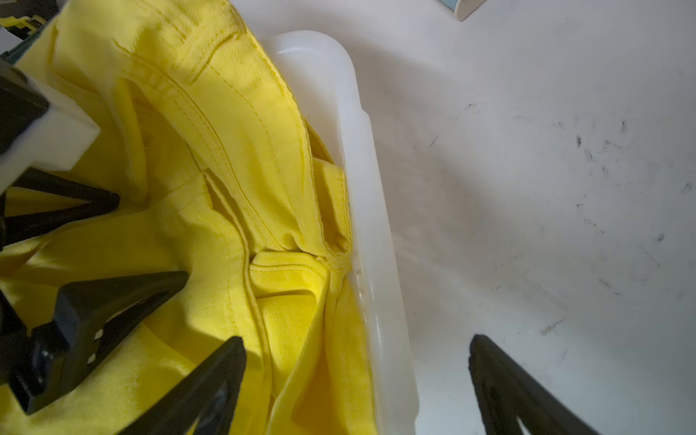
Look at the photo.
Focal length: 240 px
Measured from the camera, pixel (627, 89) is 21.8 cm away.
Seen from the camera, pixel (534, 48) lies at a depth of 23.9 cm.
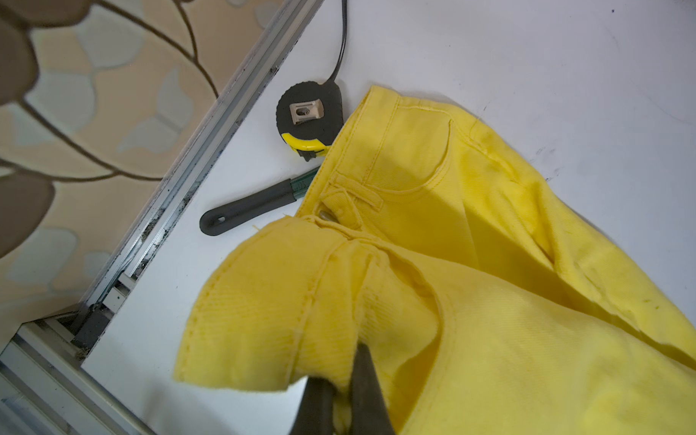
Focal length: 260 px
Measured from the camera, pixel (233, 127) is 31.0 cm away.
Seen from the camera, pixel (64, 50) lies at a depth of 18.2 cm.
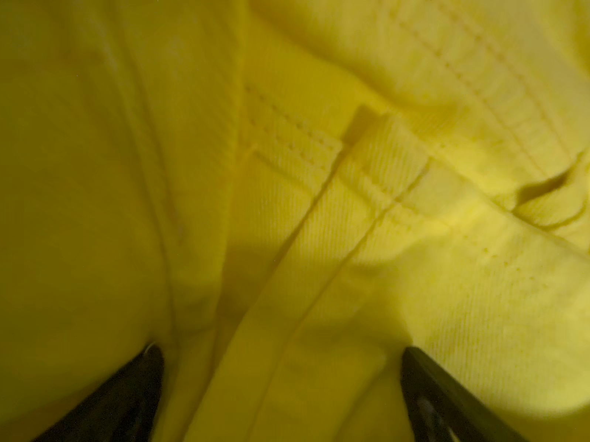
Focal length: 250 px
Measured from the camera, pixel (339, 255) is 8.9 cm away.
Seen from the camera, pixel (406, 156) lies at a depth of 7.5 cm.
